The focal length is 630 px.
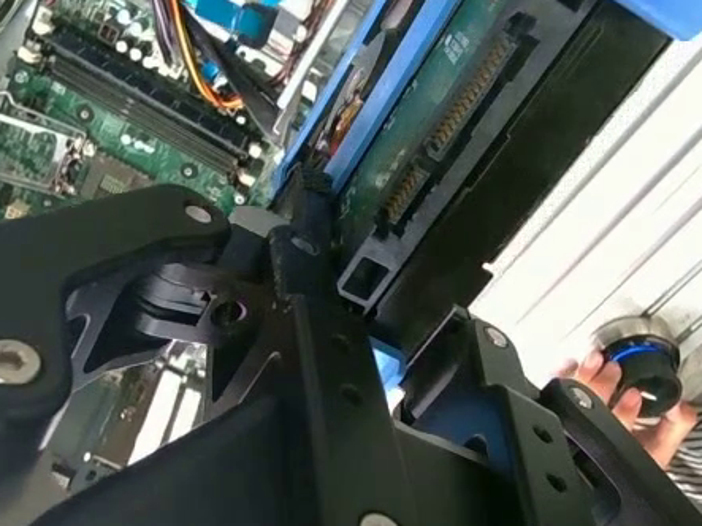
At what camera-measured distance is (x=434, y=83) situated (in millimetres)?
125

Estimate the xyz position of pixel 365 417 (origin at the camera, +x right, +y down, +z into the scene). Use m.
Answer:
(0.002, 0.019, 0.078)

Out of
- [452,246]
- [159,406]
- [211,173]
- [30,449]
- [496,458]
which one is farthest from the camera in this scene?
[159,406]

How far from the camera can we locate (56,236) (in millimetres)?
85

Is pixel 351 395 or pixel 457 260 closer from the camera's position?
pixel 351 395

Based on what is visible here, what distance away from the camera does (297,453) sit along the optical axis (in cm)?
7.2

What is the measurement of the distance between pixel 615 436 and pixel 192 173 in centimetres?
35.4

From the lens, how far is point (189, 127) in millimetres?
393

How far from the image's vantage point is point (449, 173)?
0.12m

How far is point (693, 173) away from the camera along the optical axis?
43.9cm

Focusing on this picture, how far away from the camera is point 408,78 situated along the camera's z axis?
0.460 ft

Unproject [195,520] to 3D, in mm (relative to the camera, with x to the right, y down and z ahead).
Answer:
(-16, 26, 63)

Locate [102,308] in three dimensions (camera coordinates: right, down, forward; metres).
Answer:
(-0.037, 0.007, 0.091)

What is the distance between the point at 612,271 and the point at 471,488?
434 mm

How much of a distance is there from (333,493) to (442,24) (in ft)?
0.34

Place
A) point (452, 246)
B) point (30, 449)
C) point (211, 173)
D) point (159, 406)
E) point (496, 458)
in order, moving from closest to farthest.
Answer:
point (30, 449)
point (496, 458)
point (452, 246)
point (211, 173)
point (159, 406)

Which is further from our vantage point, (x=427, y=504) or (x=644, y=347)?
(x=644, y=347)

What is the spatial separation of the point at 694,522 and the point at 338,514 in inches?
2.57

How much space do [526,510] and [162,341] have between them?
6.2 centimetres

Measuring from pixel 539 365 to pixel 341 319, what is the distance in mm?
464

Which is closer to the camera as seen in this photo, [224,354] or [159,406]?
[224,354]

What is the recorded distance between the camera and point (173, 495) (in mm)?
64

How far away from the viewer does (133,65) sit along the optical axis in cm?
37.3
